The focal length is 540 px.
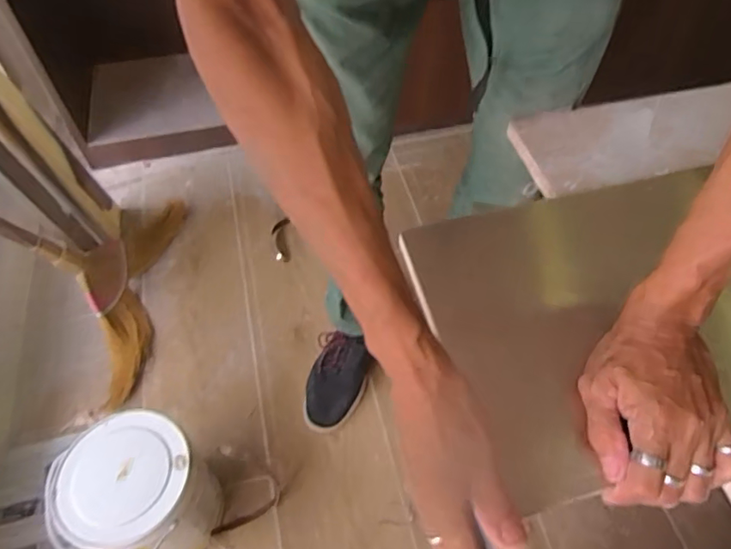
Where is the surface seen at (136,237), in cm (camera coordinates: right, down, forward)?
(-48.9, -8.0, 117.4)

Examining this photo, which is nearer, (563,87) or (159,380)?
(563,87)

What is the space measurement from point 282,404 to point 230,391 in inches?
3.87

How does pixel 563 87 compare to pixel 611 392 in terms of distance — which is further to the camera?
pixel 563 87

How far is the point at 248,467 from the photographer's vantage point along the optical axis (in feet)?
2.985

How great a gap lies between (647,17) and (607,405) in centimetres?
53.2

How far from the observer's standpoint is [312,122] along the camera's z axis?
32.9 cm

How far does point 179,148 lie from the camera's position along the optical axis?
1.336 meters

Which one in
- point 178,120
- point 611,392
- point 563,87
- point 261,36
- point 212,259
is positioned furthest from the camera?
point 178,120

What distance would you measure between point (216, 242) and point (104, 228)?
0.730 feet

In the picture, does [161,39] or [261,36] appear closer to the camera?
[261,36]

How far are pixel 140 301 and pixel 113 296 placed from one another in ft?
0.161

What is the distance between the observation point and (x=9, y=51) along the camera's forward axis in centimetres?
128.0

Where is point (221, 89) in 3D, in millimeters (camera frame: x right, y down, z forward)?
(-86, -111, 326)

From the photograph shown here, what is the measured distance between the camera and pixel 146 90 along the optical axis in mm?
1320

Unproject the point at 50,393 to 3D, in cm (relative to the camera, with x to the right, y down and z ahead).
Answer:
(-59.0, 22.1, 104.2)

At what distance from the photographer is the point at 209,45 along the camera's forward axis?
30.9cm

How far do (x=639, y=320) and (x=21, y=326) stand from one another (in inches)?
43.02

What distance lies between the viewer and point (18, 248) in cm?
112.5

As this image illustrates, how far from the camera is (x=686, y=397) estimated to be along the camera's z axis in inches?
13.52

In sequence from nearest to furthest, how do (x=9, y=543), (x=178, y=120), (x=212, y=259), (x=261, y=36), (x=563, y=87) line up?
(x=261, y=36)
(x=563, y=87)
(x=9, y=543)
(x=212, y=259)
(x=178, y=120)

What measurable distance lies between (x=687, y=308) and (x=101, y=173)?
1.231 metres

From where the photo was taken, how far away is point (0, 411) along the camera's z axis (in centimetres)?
95.7
